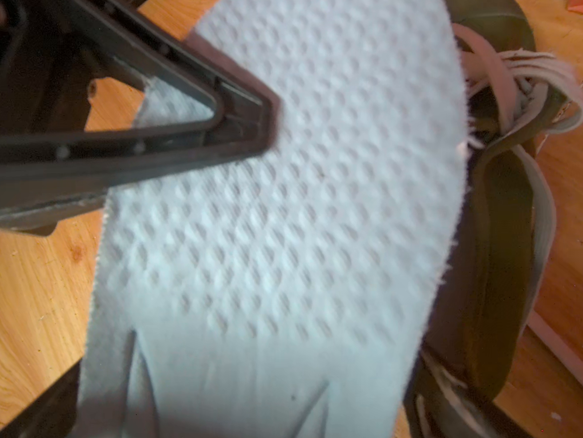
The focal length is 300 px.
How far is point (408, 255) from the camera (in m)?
0.07
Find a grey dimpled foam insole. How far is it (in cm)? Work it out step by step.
Pixel: (268, 272)
Edges: (154, 179), (455, 224)
Apparent size = √((455 - 154)² + (224 - 179)²) = 304 px
Physical size ≈ 7.0 cm
Distance from the camera = focal length × physical size / apparent size = 300 × 7.0 / 304 = 6.9 cm
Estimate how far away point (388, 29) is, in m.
0.08
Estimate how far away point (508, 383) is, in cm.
17.3
